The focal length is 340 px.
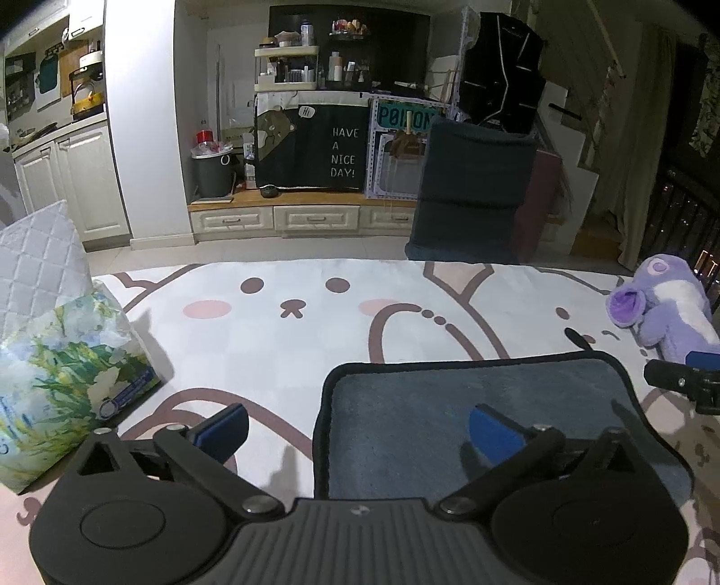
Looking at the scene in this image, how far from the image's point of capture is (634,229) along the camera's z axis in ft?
6.477

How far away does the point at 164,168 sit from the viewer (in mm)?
1452

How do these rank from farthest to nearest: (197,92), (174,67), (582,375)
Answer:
(197,92)
(174,67)
(582,375)

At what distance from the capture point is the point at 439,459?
0.198 metres

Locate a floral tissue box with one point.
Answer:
[59,383]

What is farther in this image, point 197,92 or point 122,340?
point 197,92

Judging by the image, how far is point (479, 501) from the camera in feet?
0.199

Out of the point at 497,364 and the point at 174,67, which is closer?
the point at 497,364

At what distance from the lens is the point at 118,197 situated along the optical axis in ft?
4.983

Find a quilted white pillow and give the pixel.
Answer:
(41, 257)

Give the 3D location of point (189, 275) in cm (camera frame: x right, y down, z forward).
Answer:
(-18.8, -6.0, 33.7)

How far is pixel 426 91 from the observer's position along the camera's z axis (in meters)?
1.637

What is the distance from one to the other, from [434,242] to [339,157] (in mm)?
954

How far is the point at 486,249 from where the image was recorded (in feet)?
3.568

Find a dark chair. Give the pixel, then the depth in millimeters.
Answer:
(473, 189), 920 millimeters

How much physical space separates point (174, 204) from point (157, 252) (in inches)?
12.40

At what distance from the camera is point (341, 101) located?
1.443m

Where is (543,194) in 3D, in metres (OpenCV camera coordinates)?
(1.009, -0.739, 1.532)

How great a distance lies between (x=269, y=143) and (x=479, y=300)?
167.7cm

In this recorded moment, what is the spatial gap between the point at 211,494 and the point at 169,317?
0.896ft
